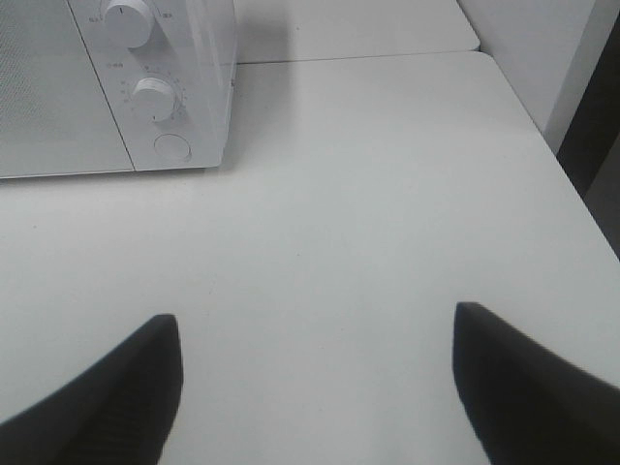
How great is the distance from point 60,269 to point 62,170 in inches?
4.54

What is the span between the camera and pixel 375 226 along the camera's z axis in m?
0.477

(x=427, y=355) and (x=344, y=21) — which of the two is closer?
(x=427, y=355)

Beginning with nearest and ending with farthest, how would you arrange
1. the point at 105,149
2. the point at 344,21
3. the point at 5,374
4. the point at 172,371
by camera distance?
the point at 172,371 → the point at 5,374 → the point at 105,149 → the point at 344,21

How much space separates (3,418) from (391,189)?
1.277ft

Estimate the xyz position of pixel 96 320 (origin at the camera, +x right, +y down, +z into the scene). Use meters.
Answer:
(-0.180, 0.089, 0.412)

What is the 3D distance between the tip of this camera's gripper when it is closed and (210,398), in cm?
27.7

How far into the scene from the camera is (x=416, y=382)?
37.0 cm

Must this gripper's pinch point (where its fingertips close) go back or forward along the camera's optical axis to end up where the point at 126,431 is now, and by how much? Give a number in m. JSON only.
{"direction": "back", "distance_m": 0.034}

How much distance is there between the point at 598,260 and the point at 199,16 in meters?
0.421

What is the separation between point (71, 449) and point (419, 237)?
1.388 feet

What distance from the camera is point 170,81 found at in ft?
1.435

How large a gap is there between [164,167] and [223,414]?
0.870 ft

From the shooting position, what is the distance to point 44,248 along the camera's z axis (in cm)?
46.7

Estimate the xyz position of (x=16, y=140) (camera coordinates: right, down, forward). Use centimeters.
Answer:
(-28.4, -7.2, 47.5)

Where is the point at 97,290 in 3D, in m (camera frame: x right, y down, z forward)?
(-0.188, 0.067, 0.433)

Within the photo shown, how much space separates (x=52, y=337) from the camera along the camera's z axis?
15.85 inches

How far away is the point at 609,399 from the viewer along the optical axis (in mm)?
75

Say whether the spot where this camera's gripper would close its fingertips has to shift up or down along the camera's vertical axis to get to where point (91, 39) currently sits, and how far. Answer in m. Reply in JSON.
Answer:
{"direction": "up", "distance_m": 0.176}

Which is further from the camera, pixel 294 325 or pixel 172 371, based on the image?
pixel 294 325

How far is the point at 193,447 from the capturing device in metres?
0.342

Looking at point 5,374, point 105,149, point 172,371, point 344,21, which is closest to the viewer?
point 172,371

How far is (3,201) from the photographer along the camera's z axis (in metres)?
0.512

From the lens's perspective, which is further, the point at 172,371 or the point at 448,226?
the point at 448,226

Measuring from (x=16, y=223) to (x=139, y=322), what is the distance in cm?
18.8

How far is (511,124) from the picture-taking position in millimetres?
582

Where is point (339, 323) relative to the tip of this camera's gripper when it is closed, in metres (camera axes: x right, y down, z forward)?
(0.025, 0.059, 0.285)
